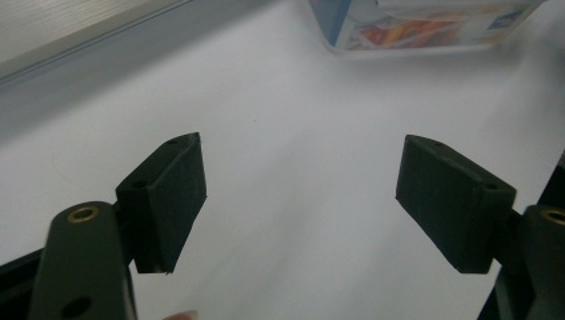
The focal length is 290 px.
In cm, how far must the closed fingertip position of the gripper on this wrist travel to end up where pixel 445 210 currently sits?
4.8

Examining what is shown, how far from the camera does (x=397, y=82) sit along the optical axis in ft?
0.80

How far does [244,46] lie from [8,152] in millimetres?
172

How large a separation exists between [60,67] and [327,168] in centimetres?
19.9

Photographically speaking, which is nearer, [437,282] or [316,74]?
[437,282]

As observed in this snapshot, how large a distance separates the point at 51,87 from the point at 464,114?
0.31m

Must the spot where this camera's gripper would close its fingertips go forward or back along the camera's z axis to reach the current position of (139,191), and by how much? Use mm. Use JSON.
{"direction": "back", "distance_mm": 40}

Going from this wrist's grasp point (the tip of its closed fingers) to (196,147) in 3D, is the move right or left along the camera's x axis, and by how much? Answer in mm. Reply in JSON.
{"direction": "left", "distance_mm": 40}

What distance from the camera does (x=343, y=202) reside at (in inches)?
7.23

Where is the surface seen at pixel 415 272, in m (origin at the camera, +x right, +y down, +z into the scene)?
(0.078, 0.066, 0.169)

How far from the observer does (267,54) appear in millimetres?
237

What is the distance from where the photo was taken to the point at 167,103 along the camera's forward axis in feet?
0.66

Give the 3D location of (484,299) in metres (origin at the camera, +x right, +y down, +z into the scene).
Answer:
(0.117, 0.081, 0.167)

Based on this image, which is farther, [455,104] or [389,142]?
[455,104]

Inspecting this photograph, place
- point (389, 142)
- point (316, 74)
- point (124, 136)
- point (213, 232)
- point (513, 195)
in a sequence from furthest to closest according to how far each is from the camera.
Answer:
point (316, 74), point (389, 142), point (124, 136), point (213, 232), point (513, 195)

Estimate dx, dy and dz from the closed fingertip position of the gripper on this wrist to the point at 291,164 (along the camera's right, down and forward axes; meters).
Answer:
(-0.004, 0.001, 0.080)

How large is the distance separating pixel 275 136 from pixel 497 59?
0.24m

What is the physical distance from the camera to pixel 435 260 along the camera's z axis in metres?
0.17

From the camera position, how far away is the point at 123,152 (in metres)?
0.18

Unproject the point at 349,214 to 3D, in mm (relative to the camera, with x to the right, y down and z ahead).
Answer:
(42, 34, 181)

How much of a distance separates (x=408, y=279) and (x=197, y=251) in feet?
0.40

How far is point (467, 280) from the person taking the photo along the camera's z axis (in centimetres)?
17.1

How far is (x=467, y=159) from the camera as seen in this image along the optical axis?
0.09 m

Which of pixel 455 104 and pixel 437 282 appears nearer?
pixel 437 282

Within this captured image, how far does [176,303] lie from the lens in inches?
5.68

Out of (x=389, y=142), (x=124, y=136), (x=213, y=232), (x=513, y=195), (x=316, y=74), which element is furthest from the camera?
(x=316, y=74)

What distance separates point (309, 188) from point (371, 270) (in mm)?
59
